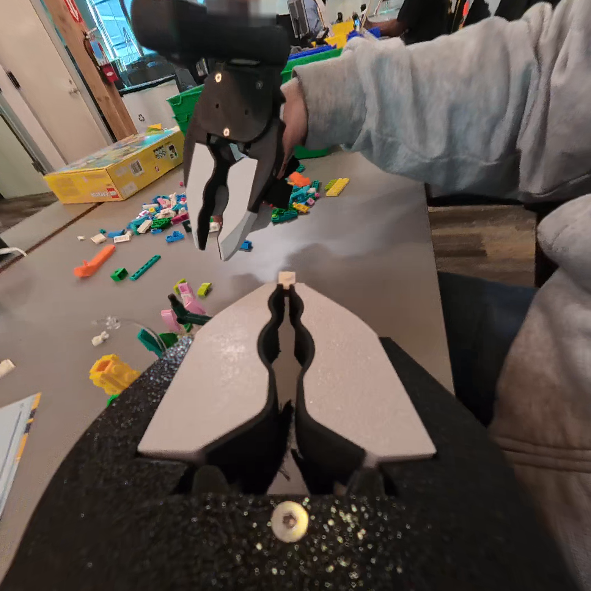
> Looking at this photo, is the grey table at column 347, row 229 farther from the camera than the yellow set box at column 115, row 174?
Nope.
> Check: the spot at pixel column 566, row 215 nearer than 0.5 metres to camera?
Yep.
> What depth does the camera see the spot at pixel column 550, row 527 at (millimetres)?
172 millimetres.
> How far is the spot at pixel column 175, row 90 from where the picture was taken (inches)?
163.3 inches.
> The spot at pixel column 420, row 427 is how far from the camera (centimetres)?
6.8 centimetres.
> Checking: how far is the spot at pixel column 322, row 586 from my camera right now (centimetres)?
4.1 centimetres.
